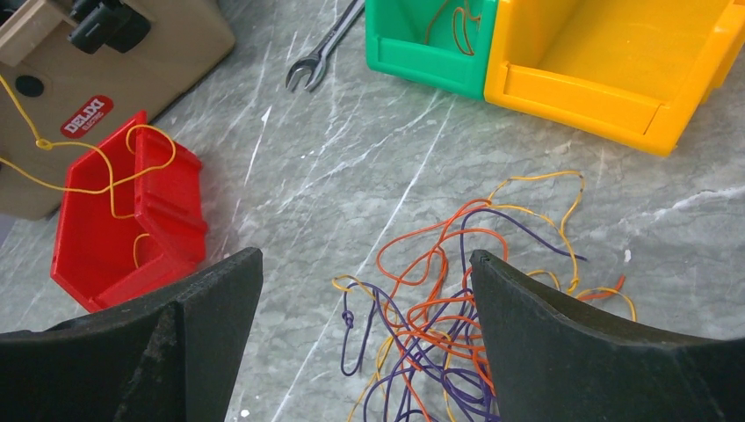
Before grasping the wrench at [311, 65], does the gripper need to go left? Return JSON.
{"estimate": true}
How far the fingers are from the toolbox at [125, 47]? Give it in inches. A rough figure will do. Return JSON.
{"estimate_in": 17}
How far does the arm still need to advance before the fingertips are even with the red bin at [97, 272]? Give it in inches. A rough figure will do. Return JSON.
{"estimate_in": 4}
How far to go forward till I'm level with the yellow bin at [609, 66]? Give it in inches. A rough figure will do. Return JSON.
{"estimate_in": 7}
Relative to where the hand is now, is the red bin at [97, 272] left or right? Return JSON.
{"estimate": "left"}
